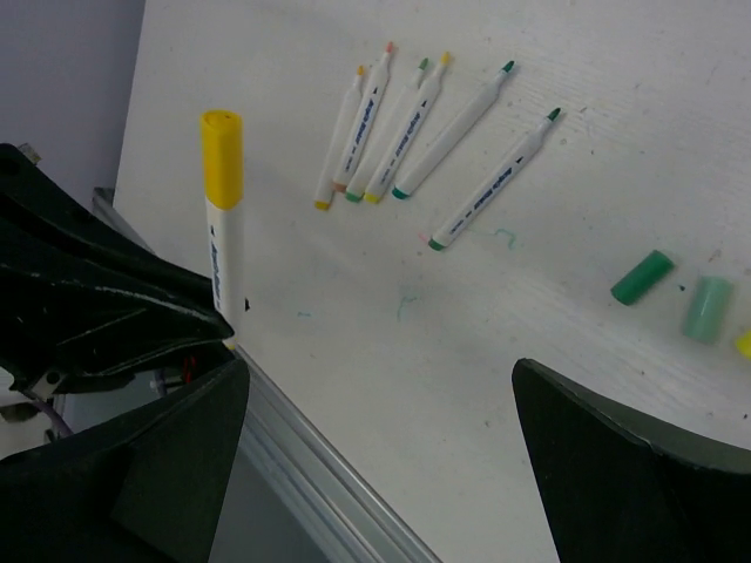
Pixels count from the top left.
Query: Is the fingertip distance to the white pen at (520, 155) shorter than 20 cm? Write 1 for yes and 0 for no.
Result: 1
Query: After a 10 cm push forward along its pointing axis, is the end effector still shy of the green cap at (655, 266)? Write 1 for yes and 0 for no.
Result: 0
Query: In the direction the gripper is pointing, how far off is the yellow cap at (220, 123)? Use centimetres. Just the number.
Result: 4
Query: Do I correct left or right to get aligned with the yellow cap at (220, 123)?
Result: left
